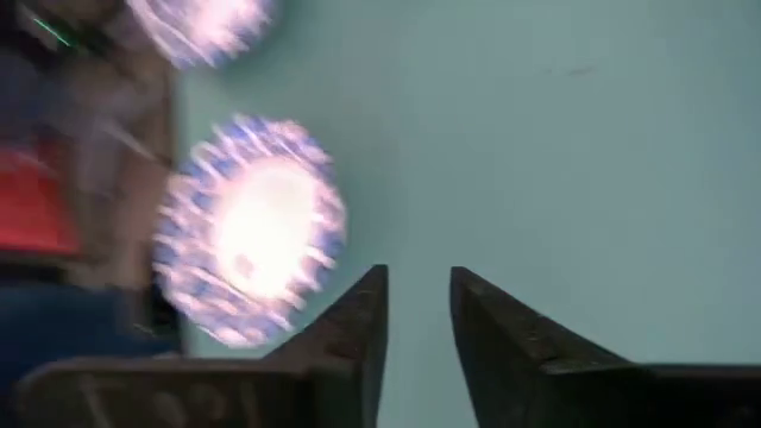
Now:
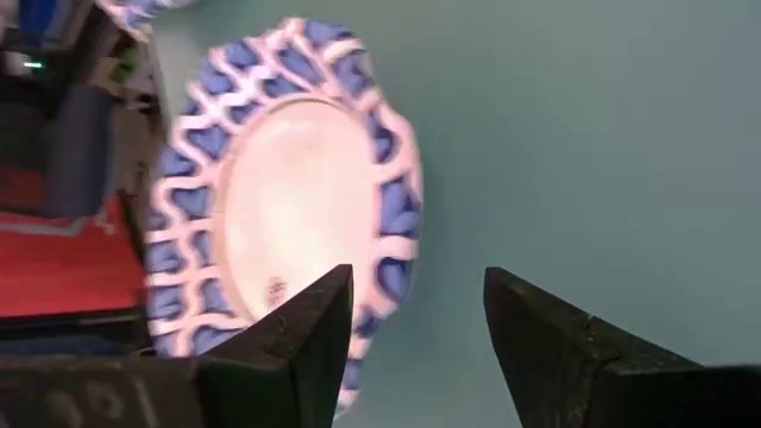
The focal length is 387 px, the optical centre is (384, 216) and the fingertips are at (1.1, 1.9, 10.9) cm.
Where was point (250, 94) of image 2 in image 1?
[260, 148]
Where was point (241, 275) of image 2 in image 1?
[224, 251]
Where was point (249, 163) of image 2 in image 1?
[247, 187]
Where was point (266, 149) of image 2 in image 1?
[260, 181]
